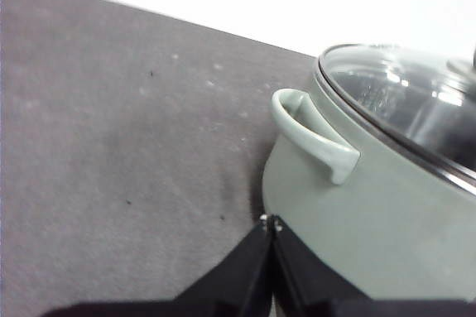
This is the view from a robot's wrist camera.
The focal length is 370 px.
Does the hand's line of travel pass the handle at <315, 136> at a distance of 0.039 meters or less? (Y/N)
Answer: Y
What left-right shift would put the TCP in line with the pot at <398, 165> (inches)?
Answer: right 3 inches
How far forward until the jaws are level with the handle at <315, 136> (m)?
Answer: 0.09 meters
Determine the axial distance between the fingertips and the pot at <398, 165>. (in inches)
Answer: 3 inches
